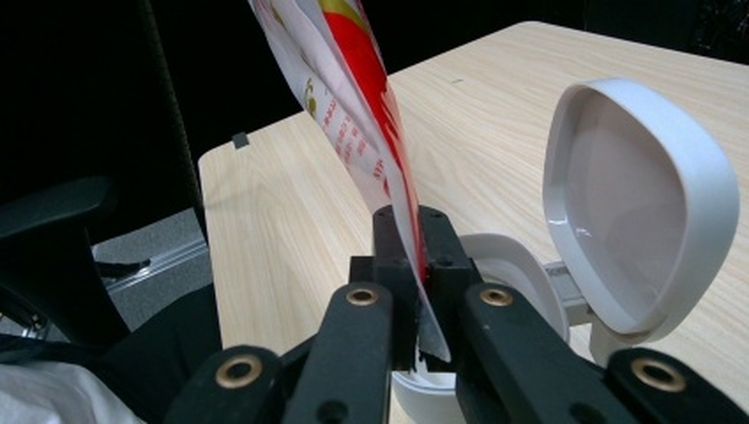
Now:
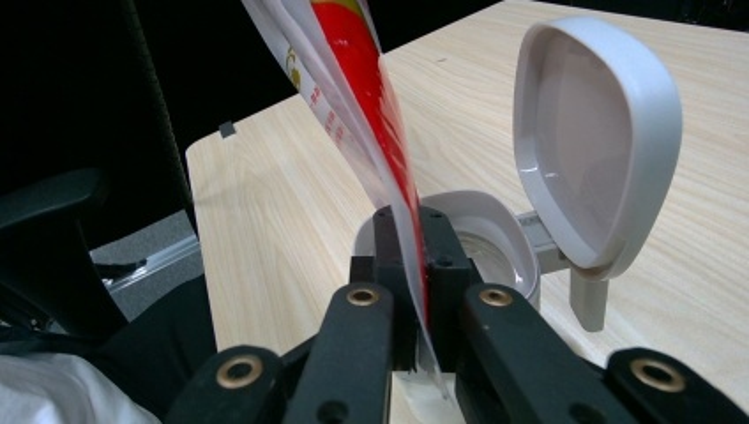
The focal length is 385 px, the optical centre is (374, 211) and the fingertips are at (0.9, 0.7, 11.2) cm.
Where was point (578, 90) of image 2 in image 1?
[616, 149]
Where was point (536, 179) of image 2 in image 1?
[565, 232]
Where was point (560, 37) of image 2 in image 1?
[600, 98]
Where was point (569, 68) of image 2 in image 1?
[607, 123]
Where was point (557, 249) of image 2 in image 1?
[586, 305]
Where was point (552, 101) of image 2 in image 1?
[586, 153]
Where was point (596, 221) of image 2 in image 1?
[632, 284]
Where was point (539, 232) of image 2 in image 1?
[567, 284]
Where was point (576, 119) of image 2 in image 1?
[613, 176]
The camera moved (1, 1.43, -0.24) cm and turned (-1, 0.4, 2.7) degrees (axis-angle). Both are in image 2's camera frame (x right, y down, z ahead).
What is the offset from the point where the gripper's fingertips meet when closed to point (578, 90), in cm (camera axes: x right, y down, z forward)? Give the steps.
Same point in image 1: (616, 149)
Lens distortion: small
With the camera's turn undone = (616, 149) rotated by (1, -0.4, -2.7) degrees = (610, 131)
Shift in y = 131 - 90 = 41 px
Pixels from centre = 131 - 211 = -80 px
Depth = (focal length · move down - pixels from centre · move ahead) / shift = (385 · 1.43 - (-80) · (-0.24)) / 41 = (550.55 - 19.2) / 41 = 531.35 / 41 = 13.0 cm
Right of the camera = (x - centre x) · depth / focal length = (578 - 374) · 13.0 / 385 = 6.9 cm
Down from the camera = (y - centre y) · depth / focal length = (90 - 211) · 13.0 / 385 = -4.1 cm
From the fingertips = (right, down, depth) - fingertips = (6.9, -4.1, 13.0) - (0.9, 0.7, 11.2) = (6.0, -4.8, 1.8) cm
Between the fingers? no
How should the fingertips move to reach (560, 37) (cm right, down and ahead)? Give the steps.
Same point in image 1: (600, 98)
Lens distortion: small
With the camera's turn undone = (600, 98) rotated by (1, -0.4, -2.7) degrees = (592, 81)
Shift in y = 81 - 37 = 44 px
Pixels from centre = 81 - 211 = -130 px
Depth = (focal length · move down - pixels from centre · move ahead) / shift = (385 · 1.43 - (-130) · (-0.24)) / 44 = (550.55 - 31.2) / 44 = 519.35 / 44 = 11.8 cm
Right of the camera = (x - centre x) · depth / focal length = (560 - 374) · 11.8 / 385 = 5.7 cm
Down from the camera = (y - centre y) · depth / focal length = (37 - 211) · 11.8 / 385 = -5.3 cm
From the fingertips = (right, down, depth) - fingertips = (5.7, -5.3, 11.8) - (0.9, 0.7, 11.2) = (4.8, -6.0, 0.6) cm
Between the fingers? no
